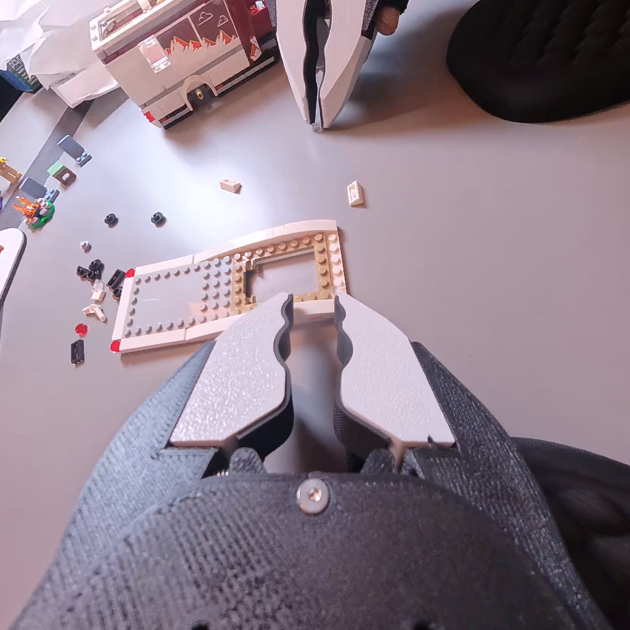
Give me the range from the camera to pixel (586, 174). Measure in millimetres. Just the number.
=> 146
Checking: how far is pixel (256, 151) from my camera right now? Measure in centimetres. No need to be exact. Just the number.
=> 22
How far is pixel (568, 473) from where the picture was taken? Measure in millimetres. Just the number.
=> 92
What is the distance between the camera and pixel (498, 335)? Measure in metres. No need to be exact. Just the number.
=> 0.13
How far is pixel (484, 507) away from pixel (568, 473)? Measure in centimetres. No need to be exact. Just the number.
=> 7
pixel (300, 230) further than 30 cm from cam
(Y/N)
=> N.
